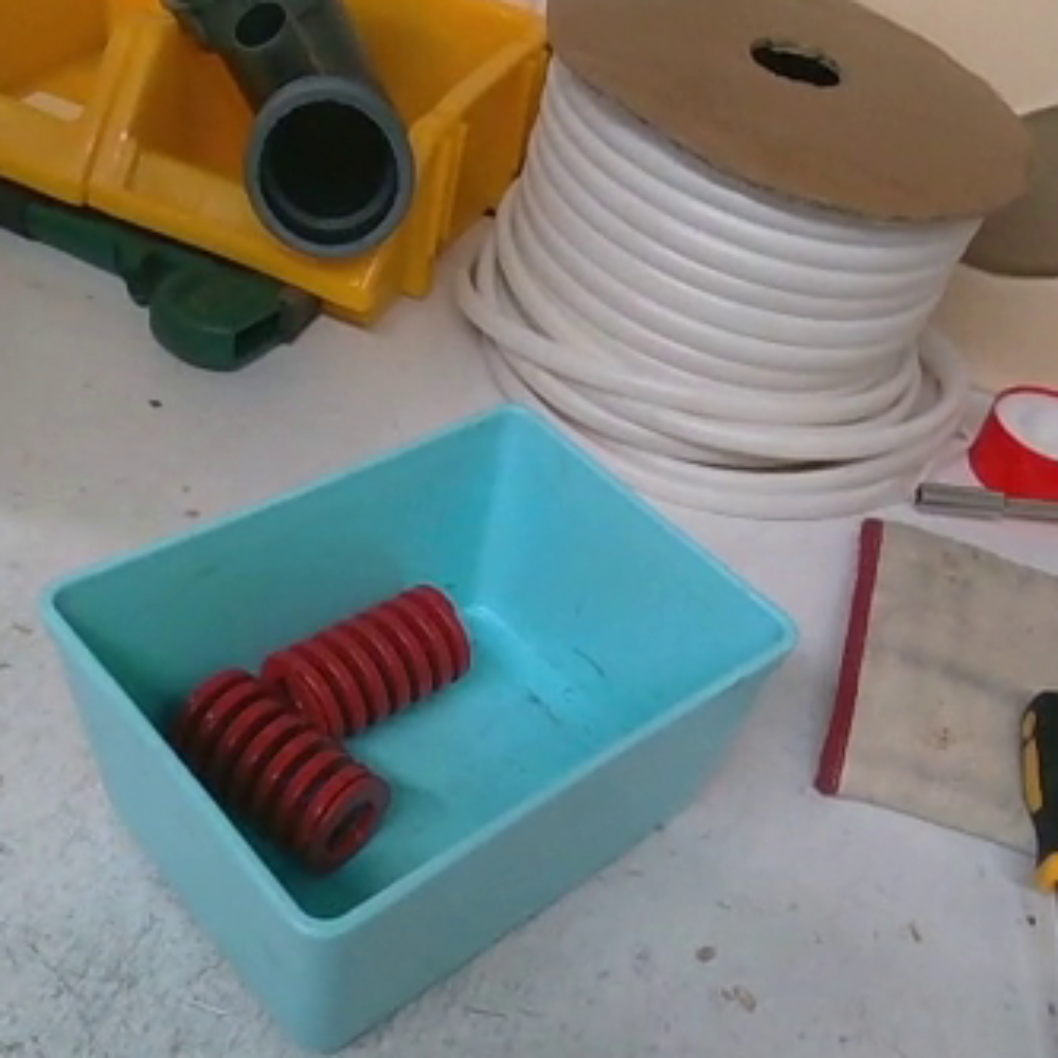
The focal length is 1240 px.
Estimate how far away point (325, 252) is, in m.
0.42
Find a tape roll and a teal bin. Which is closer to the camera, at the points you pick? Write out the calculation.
Tape roll: at (1046, 446), depth ≈ 46.5 cm
Teal bin: at (624, 652), depth ≈ 34.5 cm
Compare the depths: 34.5 < 46.5
Closer to the camera: teal bin
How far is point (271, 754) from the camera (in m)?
0.30
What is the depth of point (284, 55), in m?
0.41
